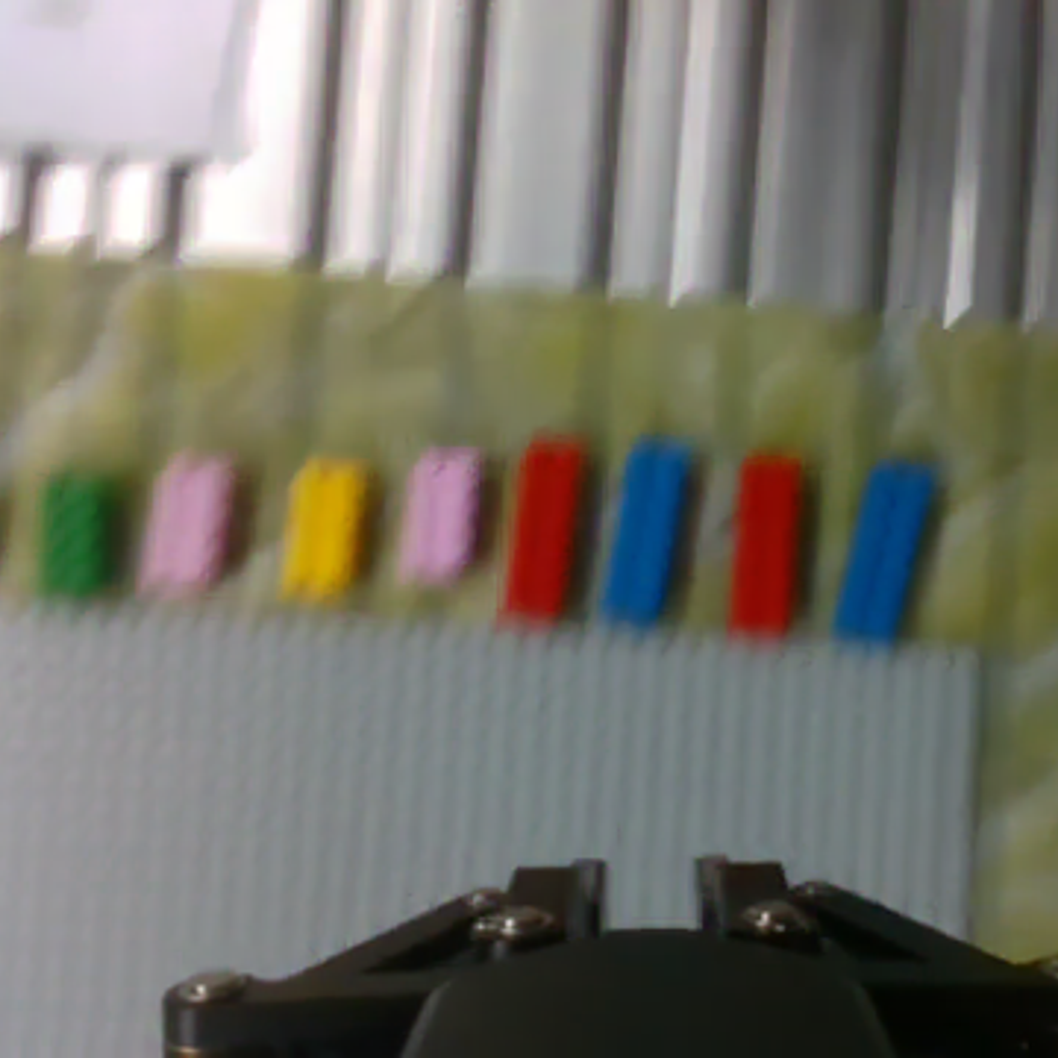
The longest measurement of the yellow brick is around 3.9 centimetres.
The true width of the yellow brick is 2.1 centimetres.
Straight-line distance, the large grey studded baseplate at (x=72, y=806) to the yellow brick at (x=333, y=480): 11.2 centimetres.
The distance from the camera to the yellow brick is 36.0 centimetres.
